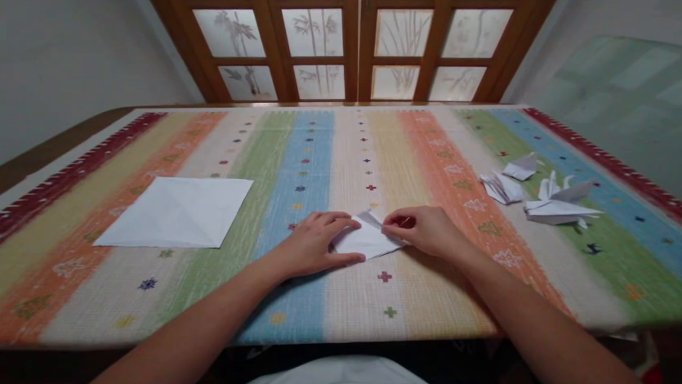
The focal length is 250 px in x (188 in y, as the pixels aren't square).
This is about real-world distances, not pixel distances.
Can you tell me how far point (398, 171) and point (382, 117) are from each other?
1.072 ft

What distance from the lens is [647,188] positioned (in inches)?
20.83

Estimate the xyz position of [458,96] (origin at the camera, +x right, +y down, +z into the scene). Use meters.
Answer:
(1.029, -1.107, 2.186)

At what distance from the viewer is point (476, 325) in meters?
0.321

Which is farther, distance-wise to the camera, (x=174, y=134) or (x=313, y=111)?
(x=313, y=111)

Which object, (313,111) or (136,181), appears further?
(313,111)

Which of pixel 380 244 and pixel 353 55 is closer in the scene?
pixel 380 244

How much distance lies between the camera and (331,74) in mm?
2104

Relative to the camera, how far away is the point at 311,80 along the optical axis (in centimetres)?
216.5

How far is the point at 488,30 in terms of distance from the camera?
5.625 feet

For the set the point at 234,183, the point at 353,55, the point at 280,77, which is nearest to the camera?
the point at 234,183

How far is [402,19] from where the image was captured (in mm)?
1732

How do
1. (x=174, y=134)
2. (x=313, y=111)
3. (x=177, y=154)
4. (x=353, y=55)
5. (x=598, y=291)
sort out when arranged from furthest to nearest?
(x=353, y=55)
(x=313, y=111)
(x=174, y=134)
(x=177, y=154)
(x=598, y=291)

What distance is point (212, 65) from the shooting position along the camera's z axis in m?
1.983

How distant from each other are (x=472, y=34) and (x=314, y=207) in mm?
2199

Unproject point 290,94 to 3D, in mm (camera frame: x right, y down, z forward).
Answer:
(-448, -1157, 2295)

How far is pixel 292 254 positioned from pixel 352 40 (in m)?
2.214

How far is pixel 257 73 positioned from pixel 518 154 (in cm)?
214.2

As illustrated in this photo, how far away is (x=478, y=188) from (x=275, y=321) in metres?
0.477

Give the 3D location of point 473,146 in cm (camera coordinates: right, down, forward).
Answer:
(34.7, -15.8, 65.2)

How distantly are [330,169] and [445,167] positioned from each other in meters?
0.266

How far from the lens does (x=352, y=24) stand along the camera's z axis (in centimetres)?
177.1

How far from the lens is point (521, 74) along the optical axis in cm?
188.8
